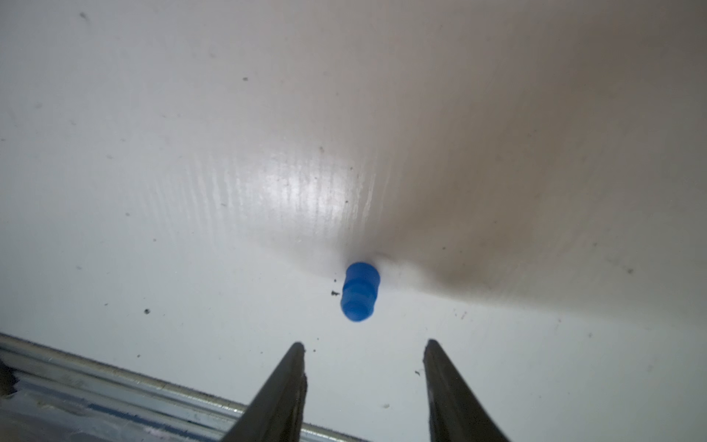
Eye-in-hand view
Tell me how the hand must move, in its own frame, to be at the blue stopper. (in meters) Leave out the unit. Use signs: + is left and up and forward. -0.001, 0.017, 0.021
